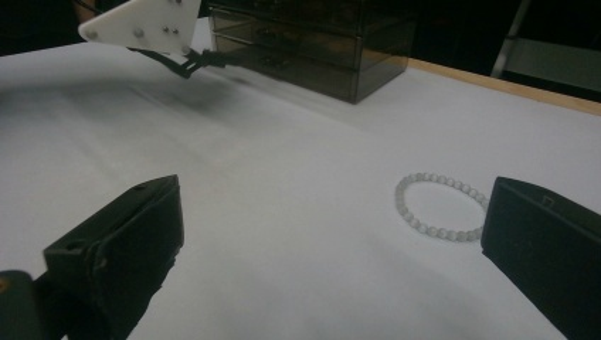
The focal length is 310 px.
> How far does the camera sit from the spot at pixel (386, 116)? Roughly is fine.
about 31 cm
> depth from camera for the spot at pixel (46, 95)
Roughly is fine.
about 34 cm
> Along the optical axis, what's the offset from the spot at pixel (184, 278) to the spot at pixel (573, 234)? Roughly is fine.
about -10 cm
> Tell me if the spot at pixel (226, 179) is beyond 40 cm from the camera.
no
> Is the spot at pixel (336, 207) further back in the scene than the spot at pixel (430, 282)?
yes
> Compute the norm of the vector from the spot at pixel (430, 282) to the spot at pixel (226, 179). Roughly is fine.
about 15 cm
